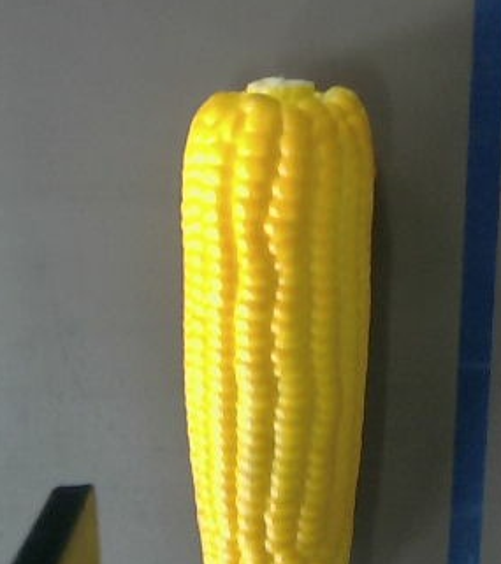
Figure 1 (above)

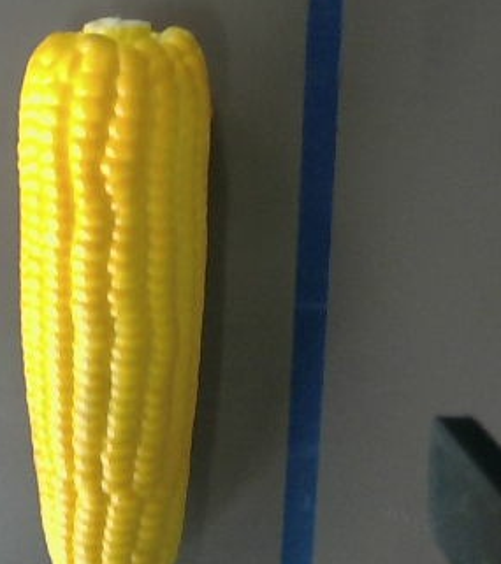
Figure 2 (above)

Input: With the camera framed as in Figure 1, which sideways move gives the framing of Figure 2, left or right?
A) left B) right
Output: B) right
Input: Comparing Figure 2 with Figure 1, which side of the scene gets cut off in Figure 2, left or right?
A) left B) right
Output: A) left
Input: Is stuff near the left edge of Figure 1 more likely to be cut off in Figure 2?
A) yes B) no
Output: A) yes
